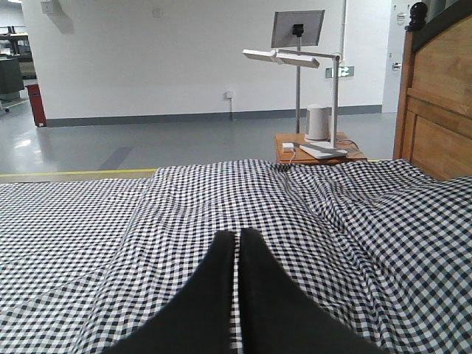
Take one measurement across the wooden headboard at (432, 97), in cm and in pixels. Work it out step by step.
Real size ~ 51.4 cm
Opposite edges: (432, 20), (432, 175)
Size in the image = 175 - 20 = 155 px
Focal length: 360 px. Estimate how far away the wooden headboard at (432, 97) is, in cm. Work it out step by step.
Depth = focal length * real size / size in the image = 360 * 51.4 / 155 = 119.4 cm
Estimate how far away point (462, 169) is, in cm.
106.9
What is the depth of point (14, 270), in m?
0.96
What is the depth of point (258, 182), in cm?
120.6
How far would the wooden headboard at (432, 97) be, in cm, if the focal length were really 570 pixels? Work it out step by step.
Depth = focal length * real size / size in the image = 570 * 51.4 / 155 = 189.0 cm
